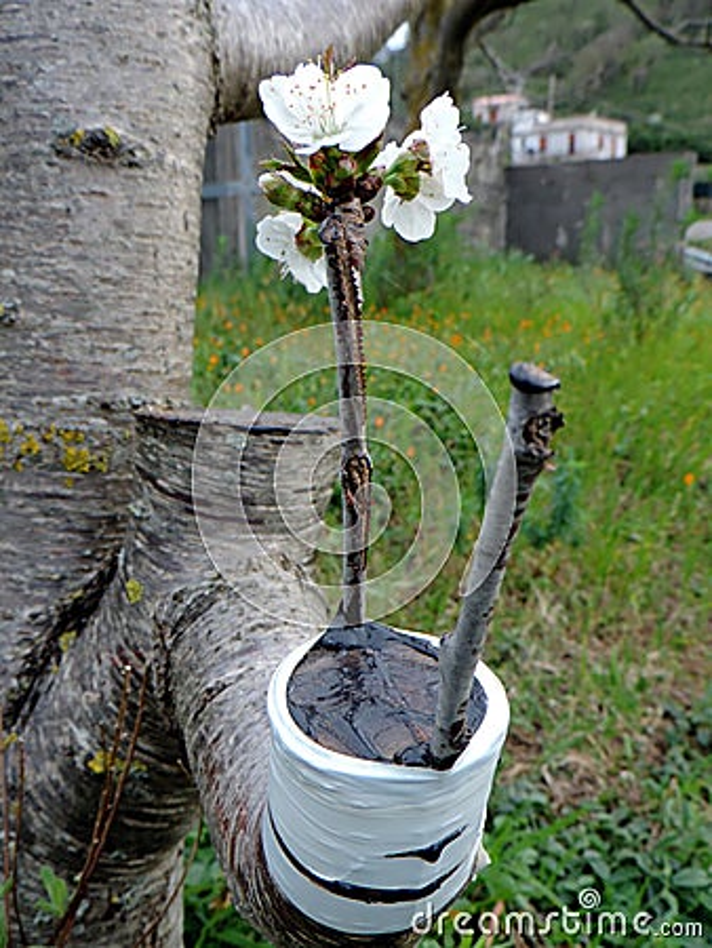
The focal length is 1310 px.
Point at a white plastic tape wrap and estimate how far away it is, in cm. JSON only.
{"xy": [373, 820], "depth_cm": 35.6}
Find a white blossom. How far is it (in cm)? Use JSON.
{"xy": [327, 106], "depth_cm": 36.6}
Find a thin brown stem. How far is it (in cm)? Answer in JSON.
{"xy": [350, 397], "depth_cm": 36.5}
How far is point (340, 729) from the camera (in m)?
0.368
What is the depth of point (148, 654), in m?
0.527
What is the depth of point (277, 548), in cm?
52.8
